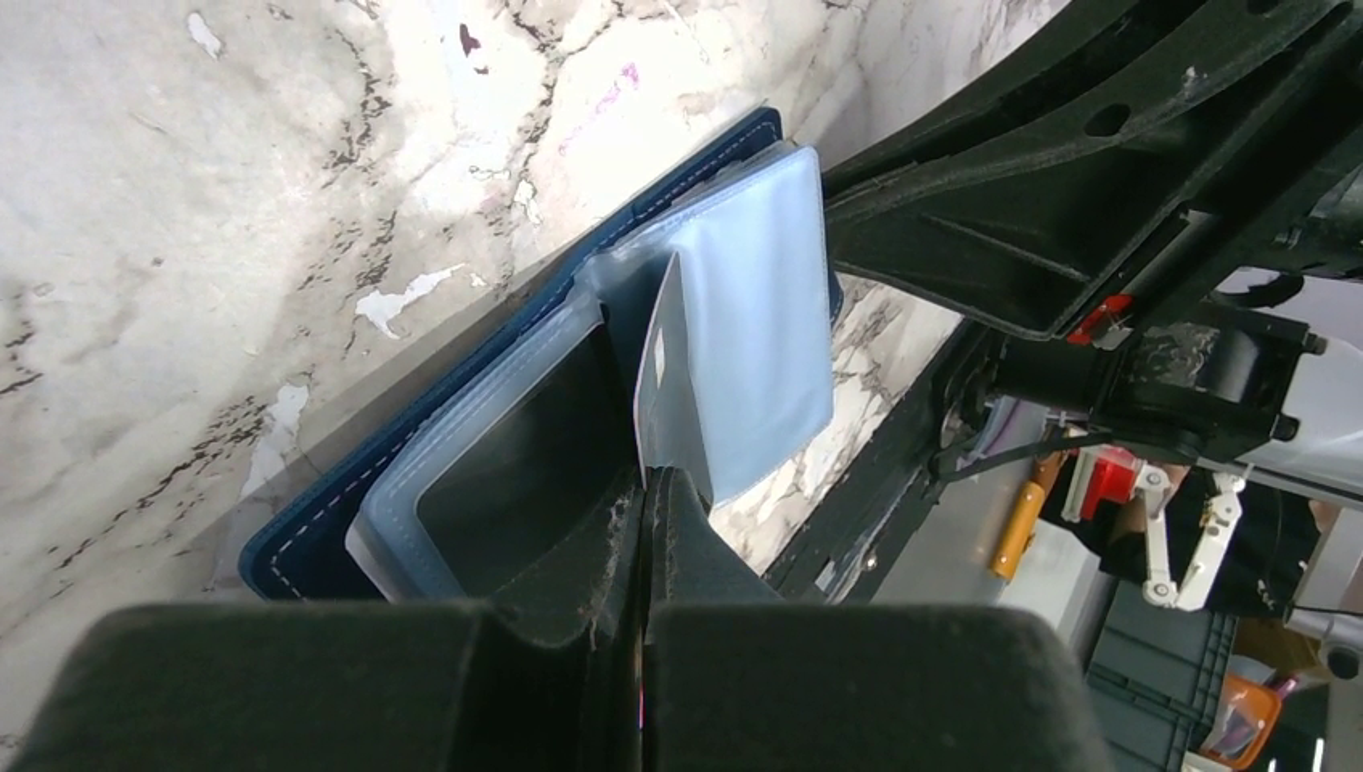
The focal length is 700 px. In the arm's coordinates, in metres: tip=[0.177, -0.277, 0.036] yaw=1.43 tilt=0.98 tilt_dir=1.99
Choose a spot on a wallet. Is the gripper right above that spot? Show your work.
Wallet: pixel (499, 470)
Spot straight below the gripper: (602, 460)
Offset right in the picture ~ -0.029 m
Offset up in the picture ~ 0.011 m
Picture right, in the arm's axes = (cos(yaw), sin(yaw)) = (cos(1.43), sin(1.43)) = (0.140, 0.990)
Picture up, in the arm's axes = (-sin(yaw), cos(yaw)) = (-0.990, 0.140)
Move = offset right * picture right + offset up * picture up = -0.029 * (0.140, 0.990) + 0.011 * (-0.990, 0.140) = (-0.015, -0.027) m
Goal = tip + move = (0.177, -0.277) + (-0.015, -0.027) = (0.162, -0.304) m
Distance to move = sqrt((-0.015)**2 + (-0.027)**2) = 0.031 m
Lined up (within 0.02 m)? 0.031 >= 0.02, so no
